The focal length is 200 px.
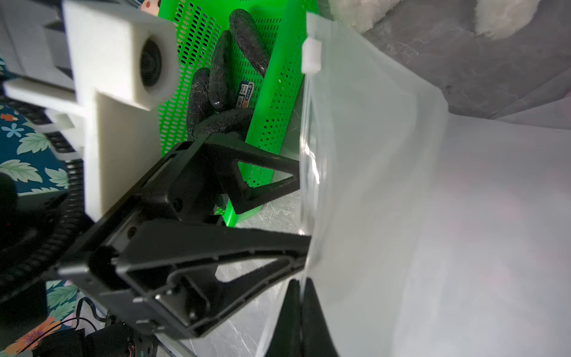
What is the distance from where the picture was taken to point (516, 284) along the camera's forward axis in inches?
6.25

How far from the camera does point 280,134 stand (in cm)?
27.9

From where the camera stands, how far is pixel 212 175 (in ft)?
0.49

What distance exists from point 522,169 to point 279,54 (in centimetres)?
25.2

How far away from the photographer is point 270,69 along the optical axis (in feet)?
0.75

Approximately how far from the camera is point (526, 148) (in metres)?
0.16

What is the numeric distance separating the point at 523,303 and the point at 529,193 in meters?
0.08

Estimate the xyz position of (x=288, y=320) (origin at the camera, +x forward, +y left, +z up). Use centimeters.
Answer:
(7.0, -0.1, -4.5)

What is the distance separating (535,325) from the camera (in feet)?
0.50

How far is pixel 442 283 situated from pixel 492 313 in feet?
0.13

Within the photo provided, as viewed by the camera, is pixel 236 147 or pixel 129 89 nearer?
pixel 129 89

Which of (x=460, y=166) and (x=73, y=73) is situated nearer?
(x=73, y=73)

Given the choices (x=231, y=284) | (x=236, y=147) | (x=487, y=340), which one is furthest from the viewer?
(x=487, y=340)

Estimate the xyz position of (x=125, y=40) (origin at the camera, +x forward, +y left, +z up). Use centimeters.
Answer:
(7.1, 5.5, 4.4)

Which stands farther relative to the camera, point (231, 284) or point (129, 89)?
point (231, 284)

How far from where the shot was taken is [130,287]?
9.5 centimetres

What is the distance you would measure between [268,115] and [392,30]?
17.4cm

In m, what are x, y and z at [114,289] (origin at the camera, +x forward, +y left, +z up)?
(0.096, 0.077, -0.046)

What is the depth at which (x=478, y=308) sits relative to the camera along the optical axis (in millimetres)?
169

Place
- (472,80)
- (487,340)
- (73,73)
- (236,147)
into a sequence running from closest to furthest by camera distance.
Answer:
(73,73) → (236,147) → (487,340) → (472,80)

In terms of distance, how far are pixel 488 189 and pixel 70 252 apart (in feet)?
0.95

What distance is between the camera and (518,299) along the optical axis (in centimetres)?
15.7

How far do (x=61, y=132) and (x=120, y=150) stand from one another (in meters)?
0.02
